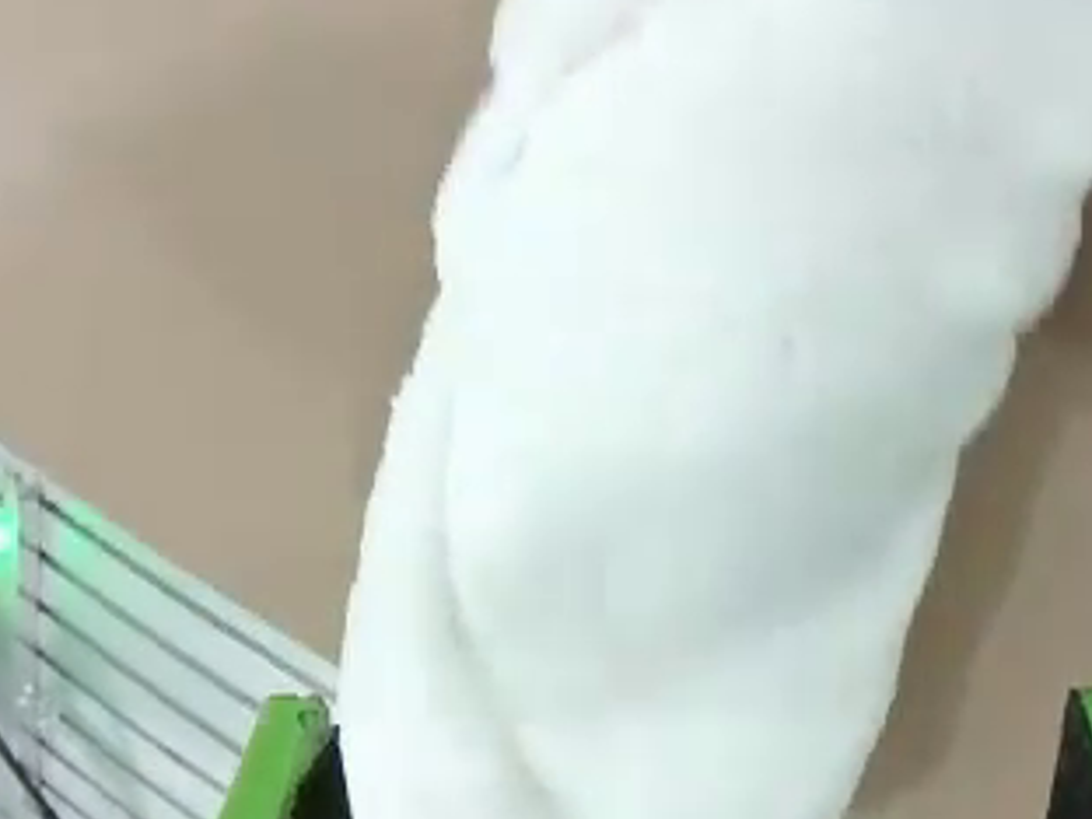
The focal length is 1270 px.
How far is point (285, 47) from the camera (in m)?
0.240
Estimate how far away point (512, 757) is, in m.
0.155
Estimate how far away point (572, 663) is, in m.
0.149
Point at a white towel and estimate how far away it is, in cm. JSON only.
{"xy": [754, 355], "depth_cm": 13.9}
